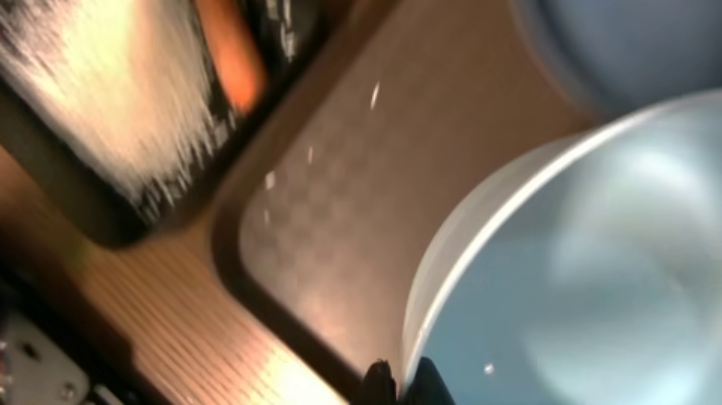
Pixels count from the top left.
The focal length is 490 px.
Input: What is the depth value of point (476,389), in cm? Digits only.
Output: 13.3
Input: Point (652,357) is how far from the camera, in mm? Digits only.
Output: 135
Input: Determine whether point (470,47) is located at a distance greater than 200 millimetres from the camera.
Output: yes
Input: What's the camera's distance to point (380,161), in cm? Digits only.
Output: 27.6
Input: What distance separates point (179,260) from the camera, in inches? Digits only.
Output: 12.1
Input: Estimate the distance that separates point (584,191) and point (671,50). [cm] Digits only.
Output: 16.7
